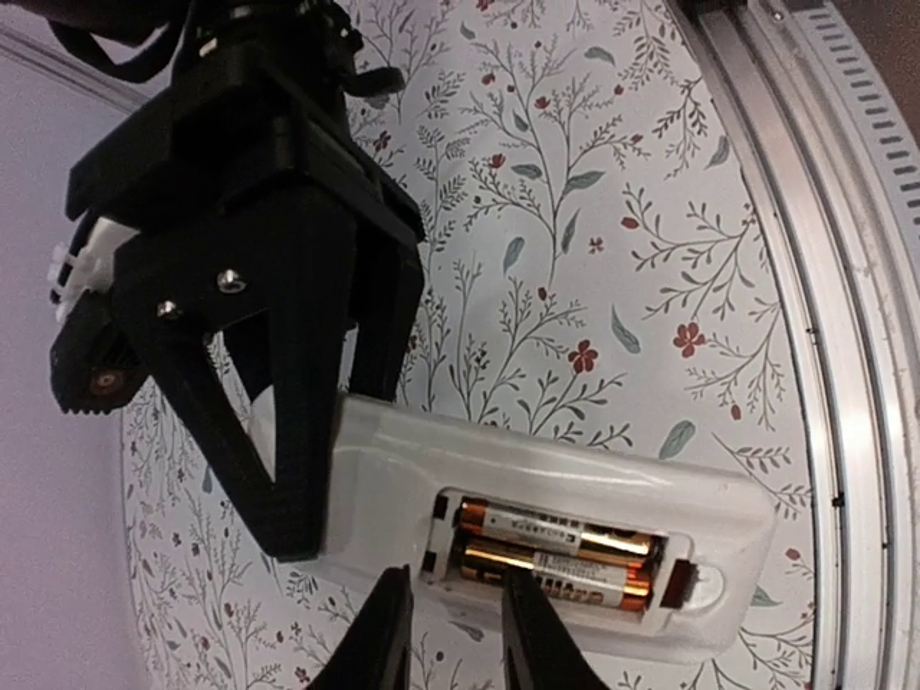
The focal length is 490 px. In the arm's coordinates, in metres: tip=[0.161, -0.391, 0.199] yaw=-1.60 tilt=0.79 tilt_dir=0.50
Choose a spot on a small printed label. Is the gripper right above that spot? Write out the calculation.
Small printed label: at (541, 531)
Spot straight below the gripper: (472, 583)
Offset right in the picture ~ 0.015 m
Offset up in the picture ~ 0.012 m
Picture right, in the arm's axes = (cos(yaw), sin(yaw)) = (cos(-1.60), sin(-1.60)) = (-0.029, -1.000)
Picture up, in the arm's axes = (-sin(yaw), cos(yaw)) = (1.000, -0.029)
Move = offset right * picture right + offset up * picture up = 0.015 * (-0.029, -1.000) + 0.012 * (1.000, -0.029) = (0.012, -0.015) m
Goal = tip + move = (0.161, -0.391) + (0.012, -0.015) = (0.173, -0.406) m
Distance to move = sqrt(0.012**2 + (-0.015)**2) = 0.019 m
Lined up (within 0.02 m)? 0.019 < 0.02, so yes
